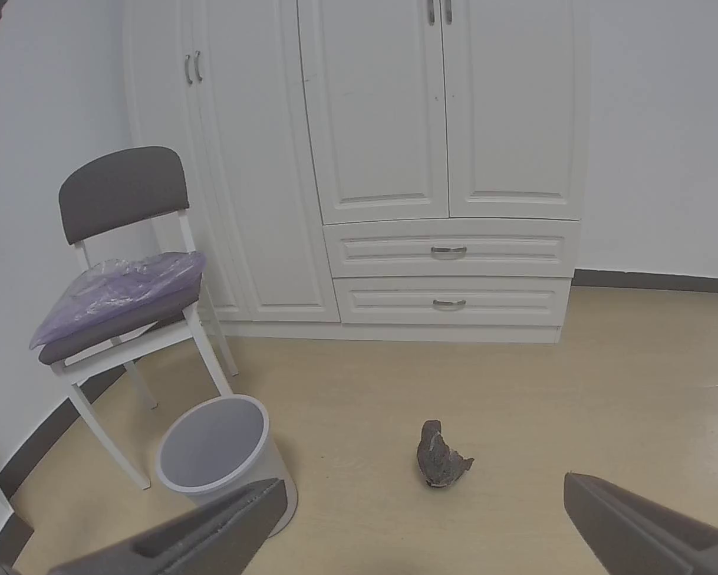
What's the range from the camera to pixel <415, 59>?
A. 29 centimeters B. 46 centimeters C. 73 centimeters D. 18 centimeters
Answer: C
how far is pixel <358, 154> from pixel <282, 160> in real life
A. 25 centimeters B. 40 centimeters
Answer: A
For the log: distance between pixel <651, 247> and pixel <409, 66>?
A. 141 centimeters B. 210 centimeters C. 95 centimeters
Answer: A
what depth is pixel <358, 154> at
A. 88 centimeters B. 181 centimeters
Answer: A
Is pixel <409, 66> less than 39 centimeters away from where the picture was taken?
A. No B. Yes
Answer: A
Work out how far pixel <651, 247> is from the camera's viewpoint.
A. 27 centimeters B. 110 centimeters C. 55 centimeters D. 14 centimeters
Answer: B
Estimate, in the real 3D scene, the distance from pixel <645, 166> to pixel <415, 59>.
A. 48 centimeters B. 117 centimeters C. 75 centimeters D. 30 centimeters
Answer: B
